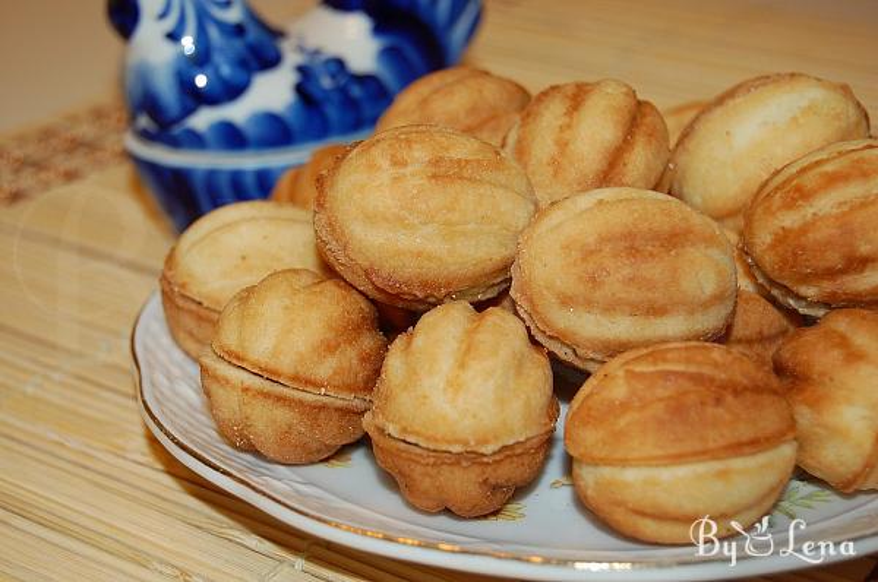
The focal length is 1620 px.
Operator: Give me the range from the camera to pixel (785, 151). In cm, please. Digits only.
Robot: 34.0
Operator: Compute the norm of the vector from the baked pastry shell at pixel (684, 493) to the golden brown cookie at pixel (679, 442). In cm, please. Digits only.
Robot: 0.9
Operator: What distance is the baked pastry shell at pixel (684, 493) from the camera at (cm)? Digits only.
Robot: 28.5
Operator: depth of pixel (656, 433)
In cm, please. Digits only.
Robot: 28.6
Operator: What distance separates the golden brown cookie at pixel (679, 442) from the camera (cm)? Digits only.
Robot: 28.4
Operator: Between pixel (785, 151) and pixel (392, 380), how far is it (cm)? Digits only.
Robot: 9.9
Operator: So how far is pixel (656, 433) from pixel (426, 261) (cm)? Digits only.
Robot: 6.1
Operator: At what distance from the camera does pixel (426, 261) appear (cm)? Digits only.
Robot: 31.9
